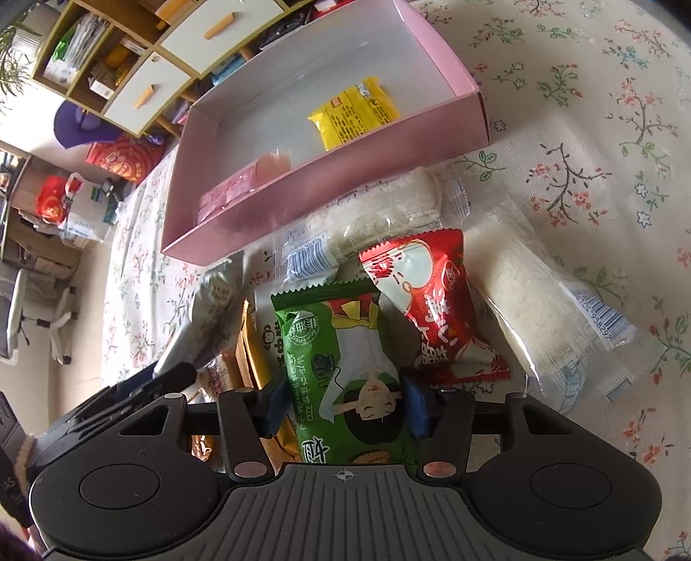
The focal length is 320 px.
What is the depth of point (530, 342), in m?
0.102
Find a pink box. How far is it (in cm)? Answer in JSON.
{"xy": [255, 114], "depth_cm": 28.5}
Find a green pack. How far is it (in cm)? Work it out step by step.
Location: (341, 374)
Edges: (292, 389), (396, 369)
Span in pixels = √((396 − 292)² + (389 − 369)²) = 106 px
True span ≈ 4.0 cm
Depth = focal length × true span ÷ span in pixels = 320 × 4.0 ÷ 106 = 12.1 cm
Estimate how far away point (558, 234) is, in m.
0.136
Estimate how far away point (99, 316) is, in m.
1.275
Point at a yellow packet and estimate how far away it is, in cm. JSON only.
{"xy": [363, 108], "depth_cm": 18.7}
